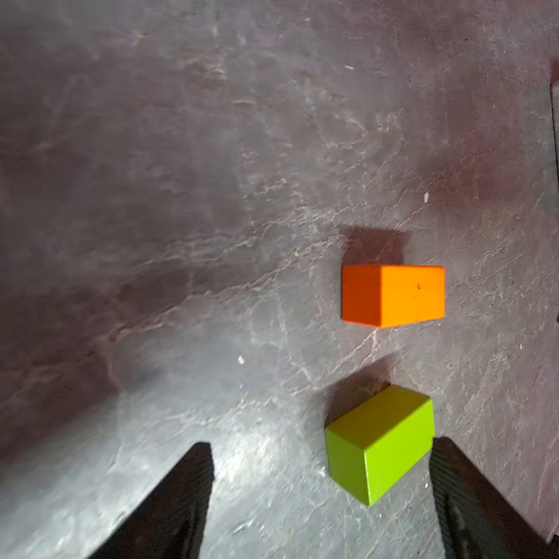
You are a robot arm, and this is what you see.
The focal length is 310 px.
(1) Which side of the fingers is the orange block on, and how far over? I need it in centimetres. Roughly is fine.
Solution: Right 4 cm
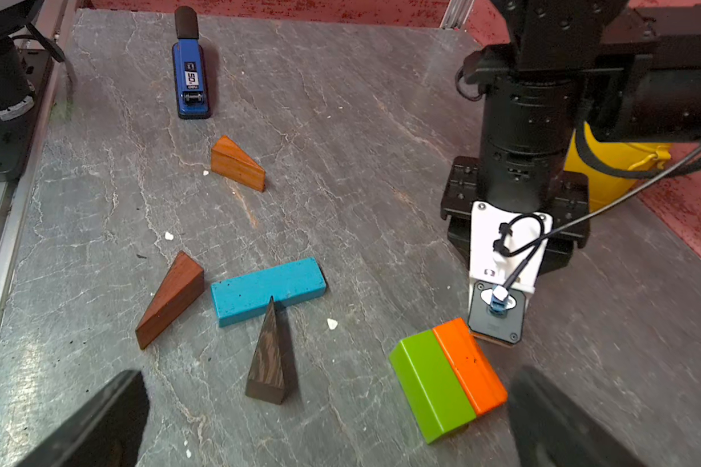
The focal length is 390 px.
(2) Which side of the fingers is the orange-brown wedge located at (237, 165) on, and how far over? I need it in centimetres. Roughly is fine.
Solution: Left 9 cm
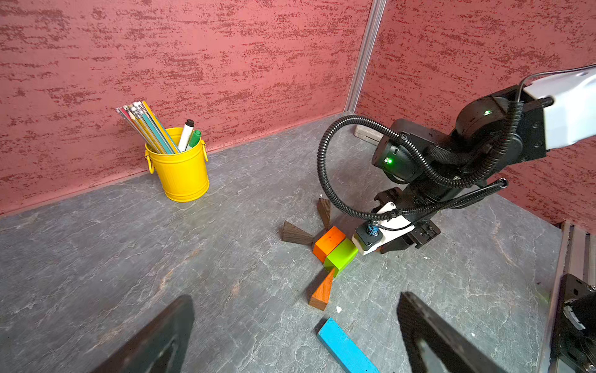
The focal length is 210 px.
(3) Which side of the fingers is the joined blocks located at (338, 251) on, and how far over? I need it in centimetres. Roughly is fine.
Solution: Right 8 cm
